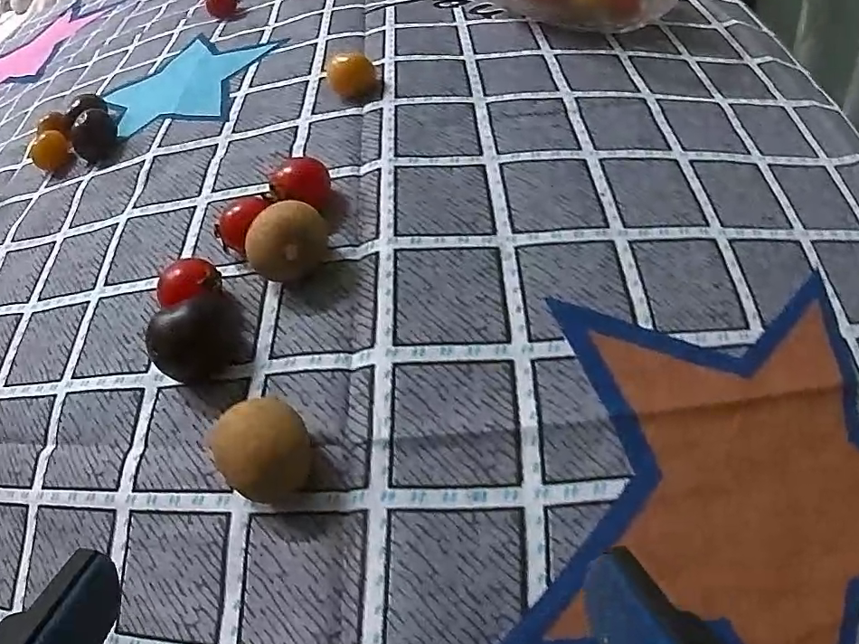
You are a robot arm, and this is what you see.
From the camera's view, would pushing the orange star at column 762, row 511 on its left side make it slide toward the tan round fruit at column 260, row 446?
no
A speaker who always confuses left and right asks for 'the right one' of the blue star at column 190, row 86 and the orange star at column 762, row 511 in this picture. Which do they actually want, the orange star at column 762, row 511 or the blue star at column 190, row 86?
the blue star
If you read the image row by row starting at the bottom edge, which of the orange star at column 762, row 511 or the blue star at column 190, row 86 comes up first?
the orange star
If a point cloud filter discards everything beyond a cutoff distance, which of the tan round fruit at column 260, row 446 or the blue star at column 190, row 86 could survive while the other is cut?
the tan round fruit
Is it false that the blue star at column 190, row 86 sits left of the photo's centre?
no
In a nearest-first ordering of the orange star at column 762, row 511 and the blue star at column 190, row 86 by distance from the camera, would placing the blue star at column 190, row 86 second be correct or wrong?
correct
